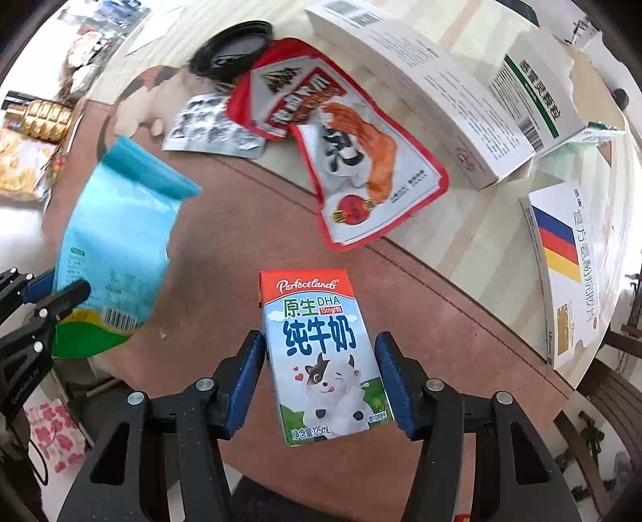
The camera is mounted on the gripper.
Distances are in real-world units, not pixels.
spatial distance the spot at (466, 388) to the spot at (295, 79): 27.5cm
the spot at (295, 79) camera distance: 14.4cm
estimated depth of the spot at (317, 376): 9.5cm
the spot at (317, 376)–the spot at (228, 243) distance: 13.9cm
